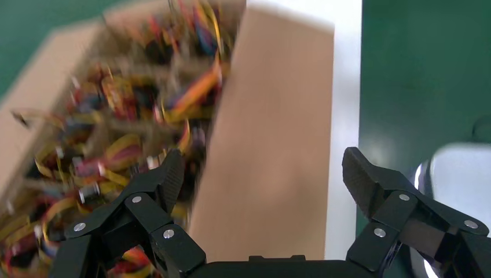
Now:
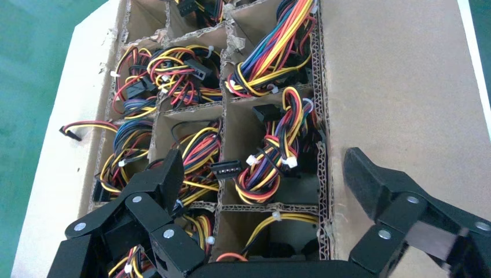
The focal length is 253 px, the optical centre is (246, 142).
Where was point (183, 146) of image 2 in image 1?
[115, 148]
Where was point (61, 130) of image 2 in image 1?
[12, 111]
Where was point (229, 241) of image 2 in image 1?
hidden
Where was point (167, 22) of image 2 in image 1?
[130, 54]
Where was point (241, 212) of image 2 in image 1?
hidden
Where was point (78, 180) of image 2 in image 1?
[14, 157]
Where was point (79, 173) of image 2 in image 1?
[18, 150]
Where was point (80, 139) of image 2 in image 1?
[27, 124]
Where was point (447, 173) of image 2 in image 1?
[267, 196]
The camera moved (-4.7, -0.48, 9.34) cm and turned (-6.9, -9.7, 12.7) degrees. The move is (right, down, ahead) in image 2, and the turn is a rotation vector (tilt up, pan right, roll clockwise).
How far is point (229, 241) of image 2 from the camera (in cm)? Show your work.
Match in image 1: hidden, so can't triangulate
Depth by eye ≈ 20.2 cm
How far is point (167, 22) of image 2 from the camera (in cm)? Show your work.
Match in image 1: (130, 54)
Lens distortion: small
With the camera's turn undone = (130, 54) rotated by (6.9, 9.7, -12.7) degrees = (156, 49)
Disparity in y = 49 - 22 = 27 px
Pixels from centre = 49 - 142 = -93 px
Depth = (focal length × move down - pixels from centre × move ahead) / disparity = (253 × (-0.48) - (-93) × 9.34) / 27 = (-121.44 - (-868.62)) / 27 = 747.18 / 27 = 27.7 cm
